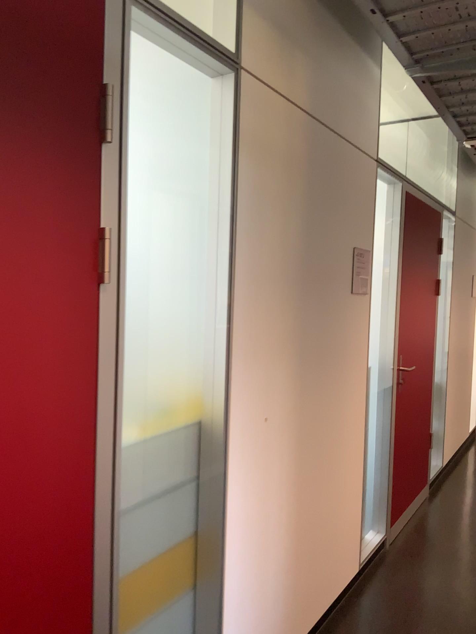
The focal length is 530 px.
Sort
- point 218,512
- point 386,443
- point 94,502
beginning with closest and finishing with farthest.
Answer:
point 94,502, point 218,512, point 386,443

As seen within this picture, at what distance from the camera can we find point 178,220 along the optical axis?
153 cm

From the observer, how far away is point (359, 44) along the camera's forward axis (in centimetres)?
239

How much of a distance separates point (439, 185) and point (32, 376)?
4.09 meters

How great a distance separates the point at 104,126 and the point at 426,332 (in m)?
3.05

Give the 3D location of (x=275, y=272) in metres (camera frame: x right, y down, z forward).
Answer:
(0.12, -0.15, 1.82)

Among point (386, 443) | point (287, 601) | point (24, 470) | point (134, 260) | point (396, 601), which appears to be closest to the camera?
point (24, 470)

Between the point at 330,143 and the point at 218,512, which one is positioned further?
the point at 330,143

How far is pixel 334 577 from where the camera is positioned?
249cm

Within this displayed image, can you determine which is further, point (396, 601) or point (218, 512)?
point (396, 601)

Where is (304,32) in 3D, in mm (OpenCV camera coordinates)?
(240, -1031, 1926)

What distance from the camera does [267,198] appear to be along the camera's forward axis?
1746 millimetres

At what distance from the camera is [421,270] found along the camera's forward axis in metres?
3.67

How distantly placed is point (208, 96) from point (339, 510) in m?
1.90

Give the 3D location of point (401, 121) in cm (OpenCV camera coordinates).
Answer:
(139, -166, 452)

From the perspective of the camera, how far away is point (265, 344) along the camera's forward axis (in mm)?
1797

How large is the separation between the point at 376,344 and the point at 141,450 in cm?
178

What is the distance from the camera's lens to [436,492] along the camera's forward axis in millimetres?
3930

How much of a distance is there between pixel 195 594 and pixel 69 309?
1.07 m

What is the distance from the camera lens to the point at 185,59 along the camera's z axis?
4.74ft

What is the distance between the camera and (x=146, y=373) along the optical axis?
1446mm

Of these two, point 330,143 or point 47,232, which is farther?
point 330,143

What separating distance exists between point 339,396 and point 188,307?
1085 mm
